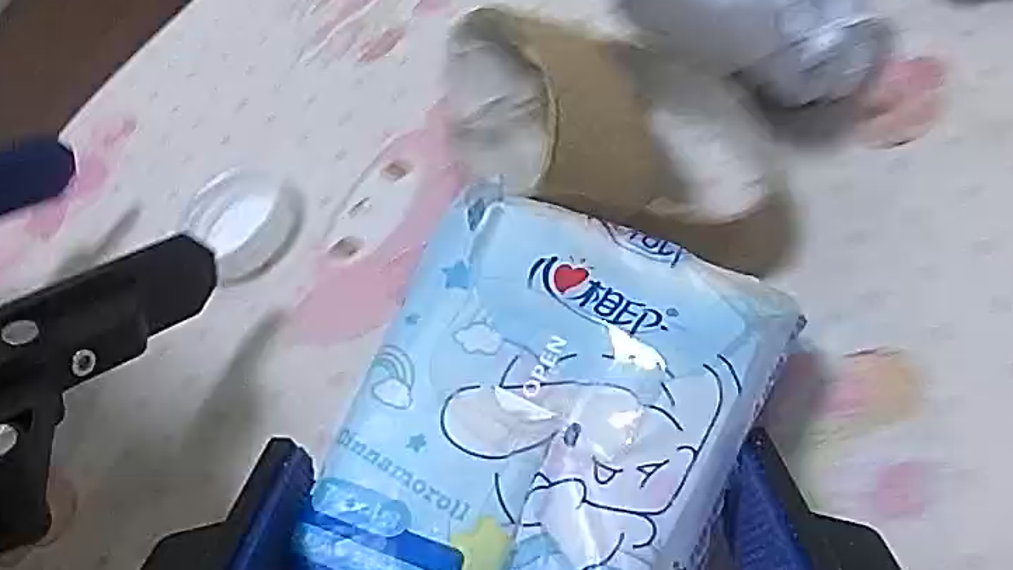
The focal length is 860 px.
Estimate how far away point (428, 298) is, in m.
0.117
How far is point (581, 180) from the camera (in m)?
0.142
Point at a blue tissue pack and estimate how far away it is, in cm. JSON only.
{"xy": [561, 442], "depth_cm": 10.5}
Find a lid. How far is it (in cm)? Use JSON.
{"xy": [243, 215], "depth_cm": 21.1}
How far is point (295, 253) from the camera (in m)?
0.198
